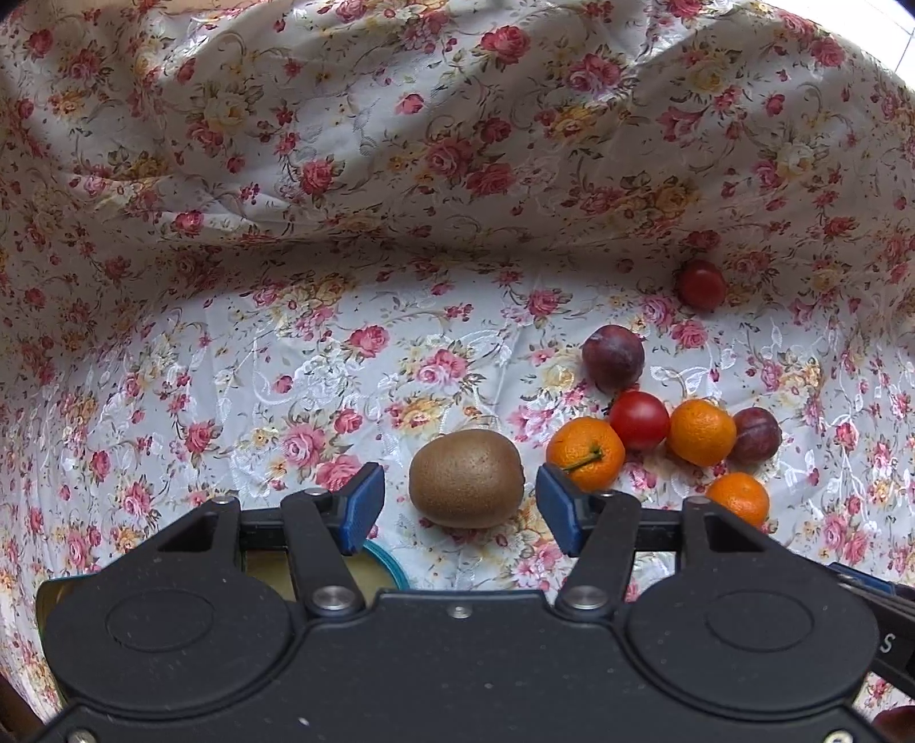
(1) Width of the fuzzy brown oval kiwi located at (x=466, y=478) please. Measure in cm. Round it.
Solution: 6 cm
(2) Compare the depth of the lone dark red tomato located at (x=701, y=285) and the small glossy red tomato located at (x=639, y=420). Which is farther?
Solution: the lone dark red tomato
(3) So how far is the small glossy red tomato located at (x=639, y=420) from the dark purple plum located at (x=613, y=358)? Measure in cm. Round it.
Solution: 4 cm
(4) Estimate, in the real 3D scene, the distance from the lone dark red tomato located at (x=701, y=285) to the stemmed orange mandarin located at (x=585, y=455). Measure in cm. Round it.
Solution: 16 cm
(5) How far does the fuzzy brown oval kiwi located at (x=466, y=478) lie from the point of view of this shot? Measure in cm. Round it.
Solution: 20 cm
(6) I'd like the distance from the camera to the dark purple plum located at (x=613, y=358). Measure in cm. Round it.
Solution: 24 cm
